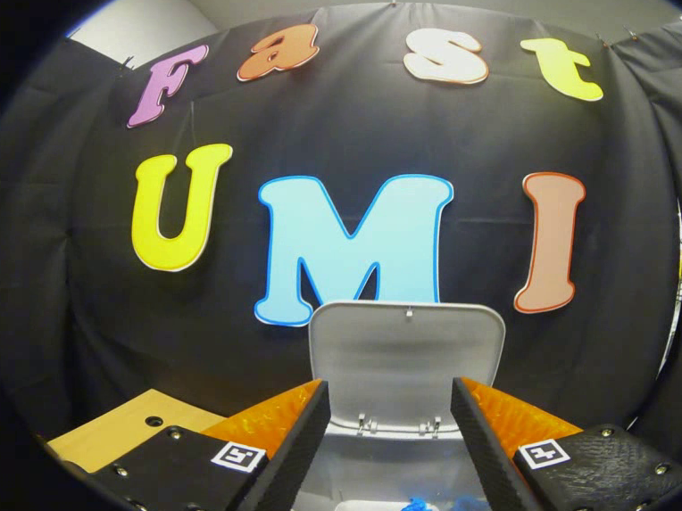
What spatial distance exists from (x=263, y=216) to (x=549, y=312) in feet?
1.87

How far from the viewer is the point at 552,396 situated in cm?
42.4

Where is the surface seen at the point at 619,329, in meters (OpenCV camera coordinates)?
(0.572, 0.178, 0.357)

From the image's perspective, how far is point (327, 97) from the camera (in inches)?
18.95

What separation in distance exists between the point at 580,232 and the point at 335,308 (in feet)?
1.57

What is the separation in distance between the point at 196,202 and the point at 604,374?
97.1 cm

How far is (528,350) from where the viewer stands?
0.43 metres

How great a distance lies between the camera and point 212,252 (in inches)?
20.80

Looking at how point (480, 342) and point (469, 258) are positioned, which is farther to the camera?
point (469, 258)

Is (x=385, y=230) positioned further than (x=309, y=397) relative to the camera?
Yes

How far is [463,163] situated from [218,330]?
0.59 metres

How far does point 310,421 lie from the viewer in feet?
0.35

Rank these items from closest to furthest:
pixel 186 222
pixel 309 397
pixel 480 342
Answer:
pixel 309 397 → pixel 480 342 → pixel 186 222

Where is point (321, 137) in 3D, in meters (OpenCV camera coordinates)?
(-0.042, -0.242, 0.480)

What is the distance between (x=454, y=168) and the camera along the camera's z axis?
1.411ft

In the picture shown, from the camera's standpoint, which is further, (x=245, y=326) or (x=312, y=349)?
(x=245, y=326)

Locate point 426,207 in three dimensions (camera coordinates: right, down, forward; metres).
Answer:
(0.133, -0.088, 0.432)

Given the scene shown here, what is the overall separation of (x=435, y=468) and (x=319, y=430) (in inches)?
11.39

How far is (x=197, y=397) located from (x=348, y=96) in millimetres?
862

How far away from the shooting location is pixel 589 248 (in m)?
0.39

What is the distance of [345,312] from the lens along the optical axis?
0.822ft

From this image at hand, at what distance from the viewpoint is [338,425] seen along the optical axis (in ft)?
0.94

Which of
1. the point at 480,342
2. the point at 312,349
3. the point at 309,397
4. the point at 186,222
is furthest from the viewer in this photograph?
the point at 186,222
